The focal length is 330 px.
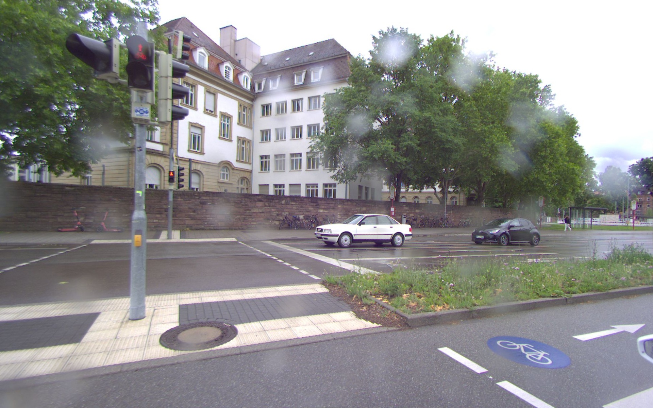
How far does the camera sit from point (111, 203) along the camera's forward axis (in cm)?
1777

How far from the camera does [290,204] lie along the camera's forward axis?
2345cm

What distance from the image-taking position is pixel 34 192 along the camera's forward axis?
16.2 metres

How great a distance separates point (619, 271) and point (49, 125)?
18.6m

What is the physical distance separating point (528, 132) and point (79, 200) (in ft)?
111

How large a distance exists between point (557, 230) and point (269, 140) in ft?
105

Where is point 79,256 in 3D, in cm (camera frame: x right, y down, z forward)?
(-661, 128, 887)

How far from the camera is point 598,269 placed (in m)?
6.60

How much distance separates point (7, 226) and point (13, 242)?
4.13 m

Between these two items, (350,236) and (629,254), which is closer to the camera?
(629,254)

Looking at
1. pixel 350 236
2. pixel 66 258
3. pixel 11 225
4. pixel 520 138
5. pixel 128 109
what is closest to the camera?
pixel 128 109

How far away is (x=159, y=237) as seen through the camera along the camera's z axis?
618 inches

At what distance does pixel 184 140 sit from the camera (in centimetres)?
3400

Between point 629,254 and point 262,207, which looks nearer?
point 629,254

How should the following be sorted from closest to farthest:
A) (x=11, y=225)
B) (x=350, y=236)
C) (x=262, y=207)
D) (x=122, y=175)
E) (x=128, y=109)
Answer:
(x=128, y=109), (x=350, y=236), (x=11, y=225), (x=262, y=207), (x=122, y=175)

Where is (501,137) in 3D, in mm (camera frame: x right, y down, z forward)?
(14764, -5700, 28600)

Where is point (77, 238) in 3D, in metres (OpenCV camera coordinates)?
(-10.45, 1.30, 13.93)

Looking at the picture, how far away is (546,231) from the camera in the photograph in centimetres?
3060

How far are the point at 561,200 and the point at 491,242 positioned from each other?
2286 inches

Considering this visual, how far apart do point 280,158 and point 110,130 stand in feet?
87.8

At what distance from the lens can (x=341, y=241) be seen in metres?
13.6

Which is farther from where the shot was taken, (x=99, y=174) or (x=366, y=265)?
(x=99, y=174)

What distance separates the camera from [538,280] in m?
5.99
